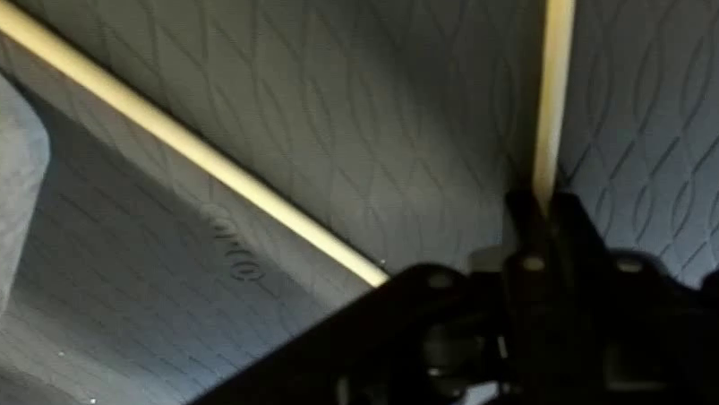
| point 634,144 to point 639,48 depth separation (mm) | 22 |
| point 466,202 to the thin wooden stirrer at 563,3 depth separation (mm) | 50 |
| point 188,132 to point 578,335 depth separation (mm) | 62 |
